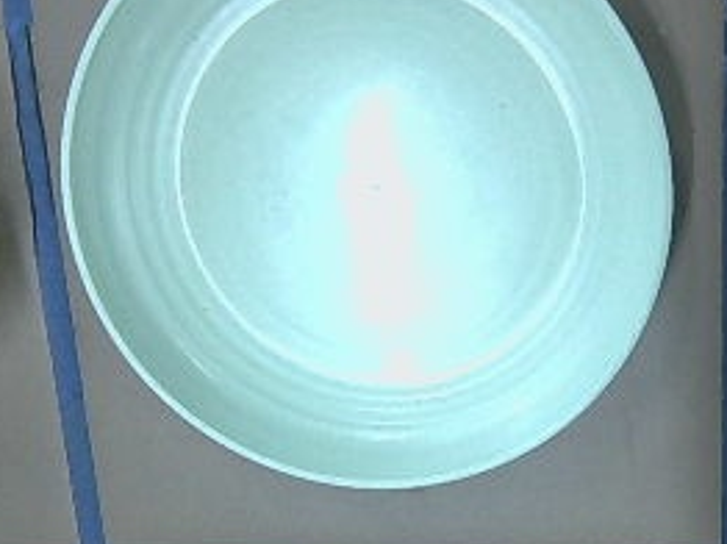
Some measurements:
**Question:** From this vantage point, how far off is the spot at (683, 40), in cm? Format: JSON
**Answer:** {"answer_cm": 40.8}

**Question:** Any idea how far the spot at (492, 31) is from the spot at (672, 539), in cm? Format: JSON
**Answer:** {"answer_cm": 18.8}

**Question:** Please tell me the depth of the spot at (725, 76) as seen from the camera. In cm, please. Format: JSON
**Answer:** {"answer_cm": 40.7}

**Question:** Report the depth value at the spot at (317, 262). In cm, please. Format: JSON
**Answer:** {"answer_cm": 44.6}

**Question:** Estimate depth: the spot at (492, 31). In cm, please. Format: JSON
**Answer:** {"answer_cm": 41.4}

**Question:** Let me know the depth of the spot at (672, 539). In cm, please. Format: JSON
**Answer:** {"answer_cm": 44.9}

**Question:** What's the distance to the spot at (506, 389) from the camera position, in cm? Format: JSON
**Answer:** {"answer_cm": 43.4}

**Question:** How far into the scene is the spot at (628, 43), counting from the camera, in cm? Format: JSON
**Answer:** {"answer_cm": 38.7}

